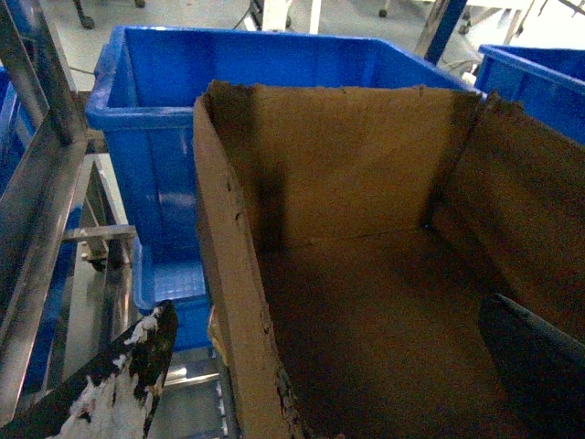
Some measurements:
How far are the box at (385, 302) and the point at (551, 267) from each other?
About 166 millimeters
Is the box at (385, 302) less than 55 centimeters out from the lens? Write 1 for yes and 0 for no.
1
